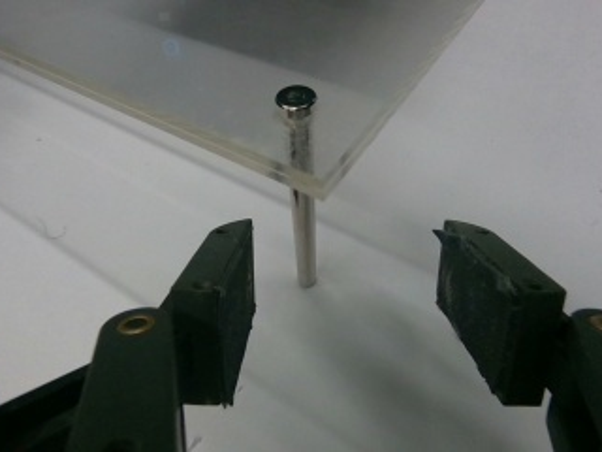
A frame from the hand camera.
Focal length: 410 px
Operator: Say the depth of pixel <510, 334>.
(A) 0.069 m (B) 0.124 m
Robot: (A) 0.069 m
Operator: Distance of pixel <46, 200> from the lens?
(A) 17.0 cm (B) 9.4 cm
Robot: (A) 17.0 cm
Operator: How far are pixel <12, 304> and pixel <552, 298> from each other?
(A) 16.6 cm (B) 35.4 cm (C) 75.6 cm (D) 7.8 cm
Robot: (A) 16.6 cm
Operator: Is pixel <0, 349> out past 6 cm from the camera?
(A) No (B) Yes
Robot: (B) Yes
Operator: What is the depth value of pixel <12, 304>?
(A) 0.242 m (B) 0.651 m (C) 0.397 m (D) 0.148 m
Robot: (D) 0.148 m
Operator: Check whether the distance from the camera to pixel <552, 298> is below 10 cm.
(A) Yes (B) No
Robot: (A) Yes
